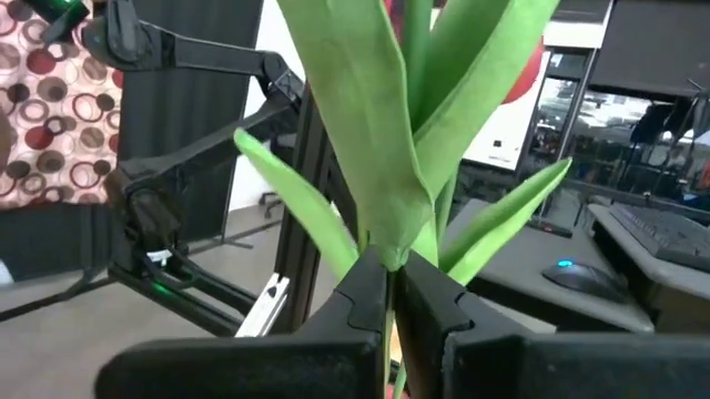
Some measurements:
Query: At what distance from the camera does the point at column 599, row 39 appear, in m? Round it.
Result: 2.6 m
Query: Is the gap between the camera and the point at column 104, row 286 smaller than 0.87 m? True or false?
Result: false
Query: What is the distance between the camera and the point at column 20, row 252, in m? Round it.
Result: 1.6 m
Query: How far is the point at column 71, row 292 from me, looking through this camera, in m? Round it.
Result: 1.7 m
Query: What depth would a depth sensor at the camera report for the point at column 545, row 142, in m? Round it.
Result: 2.8 m
